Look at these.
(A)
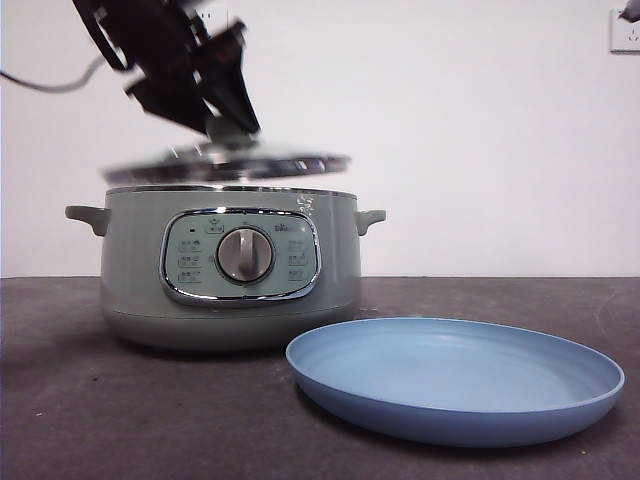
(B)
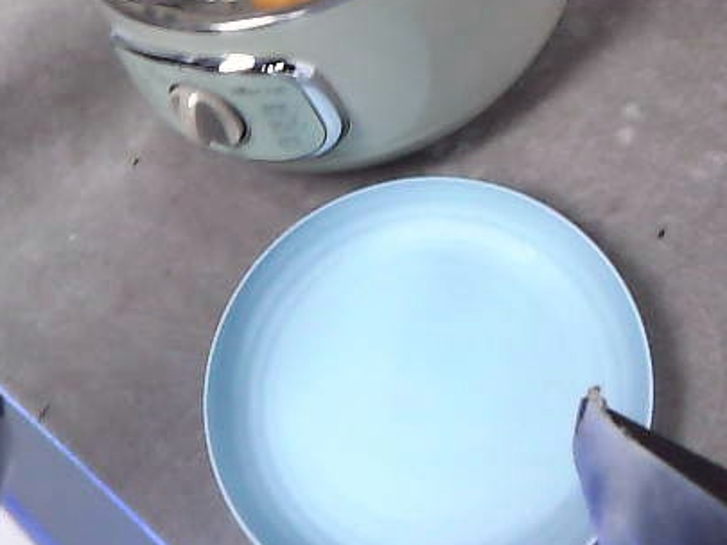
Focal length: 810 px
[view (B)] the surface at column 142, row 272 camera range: 46.4 cm.
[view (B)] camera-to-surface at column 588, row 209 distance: 40.6 cm.
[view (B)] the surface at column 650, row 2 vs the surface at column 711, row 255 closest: The surface at column 711, row 255.
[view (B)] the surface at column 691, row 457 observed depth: 11.4 cm.
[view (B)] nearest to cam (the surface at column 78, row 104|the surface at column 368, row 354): The surface at column 368, row 354.
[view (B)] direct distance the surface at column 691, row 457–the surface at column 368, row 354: 28.8 cm.
